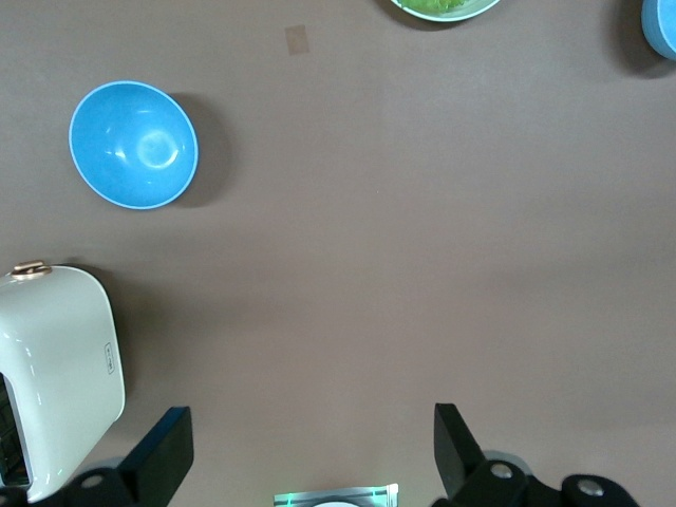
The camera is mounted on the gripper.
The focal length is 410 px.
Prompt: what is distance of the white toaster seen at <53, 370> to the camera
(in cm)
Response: Looks like 42.3 cm.

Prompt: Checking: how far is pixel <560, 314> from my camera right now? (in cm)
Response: Looks like 58.0 cm.

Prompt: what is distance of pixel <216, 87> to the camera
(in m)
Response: It's 0.479 m away.

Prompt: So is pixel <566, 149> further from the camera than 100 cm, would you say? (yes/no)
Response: No

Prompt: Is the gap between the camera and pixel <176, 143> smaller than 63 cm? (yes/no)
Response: Yes

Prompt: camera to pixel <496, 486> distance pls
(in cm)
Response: I'd say 9.8 cm.

